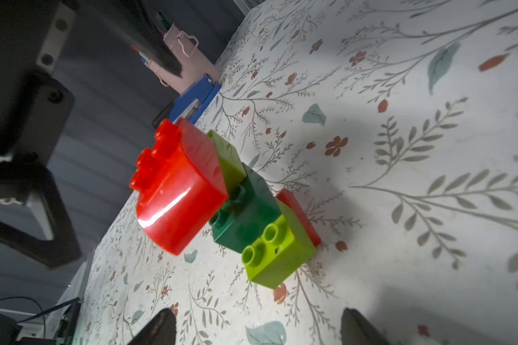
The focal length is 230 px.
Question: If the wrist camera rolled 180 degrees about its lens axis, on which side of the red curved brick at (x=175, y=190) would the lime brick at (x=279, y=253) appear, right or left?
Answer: left

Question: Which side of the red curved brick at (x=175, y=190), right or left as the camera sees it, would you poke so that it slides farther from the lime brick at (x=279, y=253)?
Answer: right

